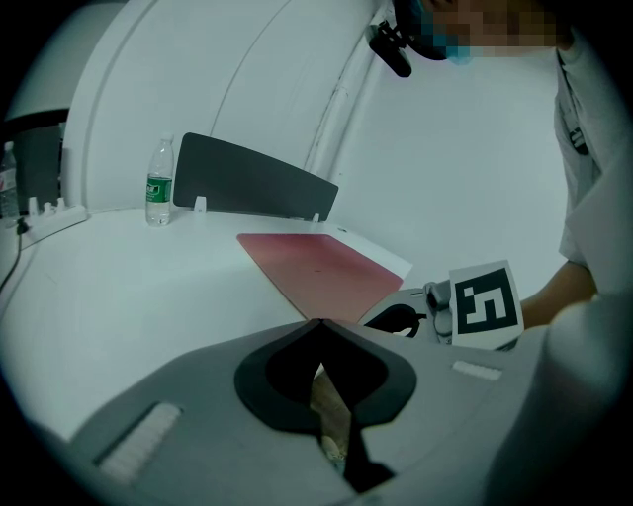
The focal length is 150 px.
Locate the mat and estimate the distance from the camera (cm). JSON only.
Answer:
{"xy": [317, 261], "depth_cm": 42.0}

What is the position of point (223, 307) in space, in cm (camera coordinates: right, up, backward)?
(-13.3, -8.0, -18.0)

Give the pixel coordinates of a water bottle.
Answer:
(159,182)

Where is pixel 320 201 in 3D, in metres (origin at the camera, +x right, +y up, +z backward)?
(0.013, 0.287, -0.830)

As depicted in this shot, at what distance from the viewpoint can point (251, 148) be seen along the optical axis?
549mm

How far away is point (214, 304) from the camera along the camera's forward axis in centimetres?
17.7

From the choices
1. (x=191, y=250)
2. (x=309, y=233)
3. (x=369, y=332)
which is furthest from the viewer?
(x=309, y=233)

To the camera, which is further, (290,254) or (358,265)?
(358,265)

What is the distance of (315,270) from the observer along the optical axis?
1.214 feet

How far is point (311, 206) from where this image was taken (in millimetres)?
802

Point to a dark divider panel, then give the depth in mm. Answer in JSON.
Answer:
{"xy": [256, 178], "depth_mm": 524}

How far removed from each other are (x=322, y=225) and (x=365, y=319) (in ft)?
2.46

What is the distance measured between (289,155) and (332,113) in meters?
0.34

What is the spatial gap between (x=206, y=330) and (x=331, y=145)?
104.3 centimetres

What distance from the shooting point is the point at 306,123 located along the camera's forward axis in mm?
641

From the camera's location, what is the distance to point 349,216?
107.5 centimetres

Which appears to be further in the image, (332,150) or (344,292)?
(332,150)

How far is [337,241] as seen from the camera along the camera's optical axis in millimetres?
673

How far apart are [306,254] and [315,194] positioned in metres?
0.46

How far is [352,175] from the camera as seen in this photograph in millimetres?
1031
